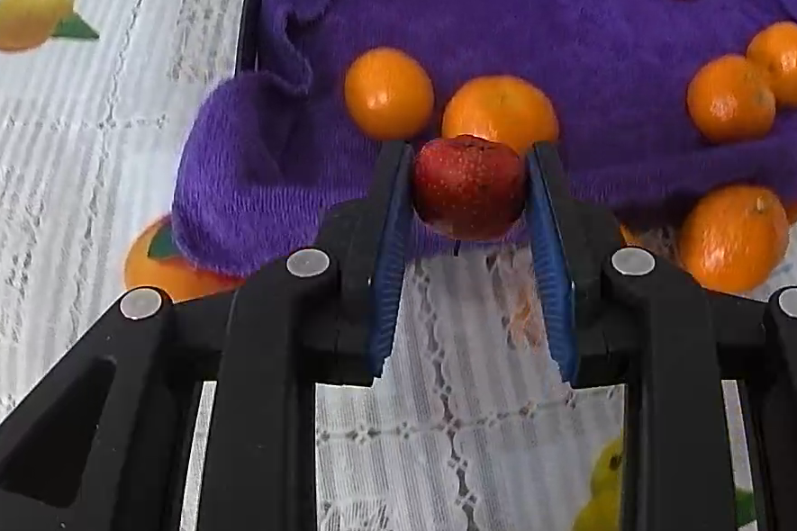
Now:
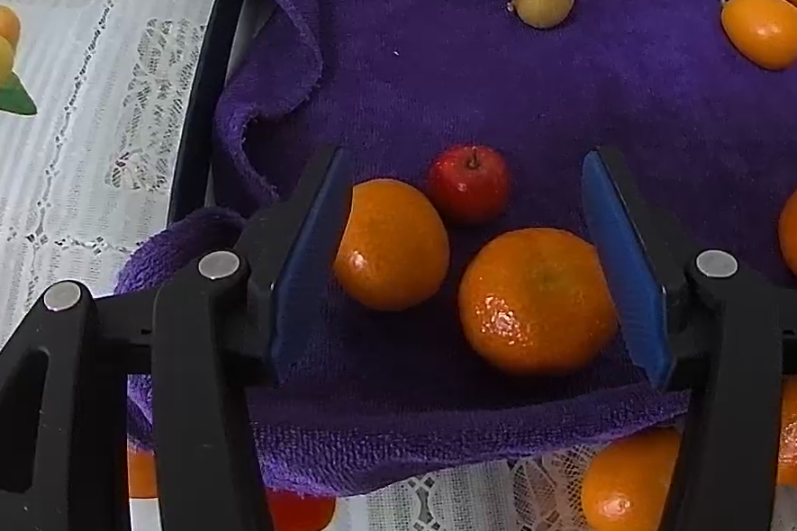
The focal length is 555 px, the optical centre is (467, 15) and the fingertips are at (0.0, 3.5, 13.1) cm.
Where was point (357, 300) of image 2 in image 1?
[367, 131]
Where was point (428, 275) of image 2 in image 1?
[419, 114]
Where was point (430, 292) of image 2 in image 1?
[421, 125]
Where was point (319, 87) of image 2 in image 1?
[331, 5]
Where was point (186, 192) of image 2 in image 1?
[246, 59]
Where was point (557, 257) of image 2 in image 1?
[511, 88]
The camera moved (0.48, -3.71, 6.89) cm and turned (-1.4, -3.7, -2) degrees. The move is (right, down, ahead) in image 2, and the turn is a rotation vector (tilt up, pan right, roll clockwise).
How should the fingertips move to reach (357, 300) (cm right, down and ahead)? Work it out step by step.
Match in image 1: (367, 131)
Lens distortion: too large to triangulate
Estimated depth ~ 12.8 cm
Right of the camera ~ -2.9 cm
Down from the camera ~ 7.4 cm
From the fingertips = (right, down, depth) - fingertips = (-2.9, 7.4, 12.8) - (0.0, 3.5, 13.1) = (-2.9, 3.9, -0.3) cm
Would closing now pinch that exact spot? no
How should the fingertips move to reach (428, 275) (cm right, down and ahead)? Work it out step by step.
Match in image 1: (419, 114)
Lens distortion: too large to triangulate
Estimated depth ~ 12.8 cm
Right of the camera ~ -1.0 cm
Down from the camera ~ 6.5 cm
From the fingertips = (right, down, depth) - fingertips = (-1.0, 6.5, 12.8) - (0.0, 3.5, 13.1) = (-1.0, 3.0, -0.3) cm
Would closing now pinch that exact spot? no
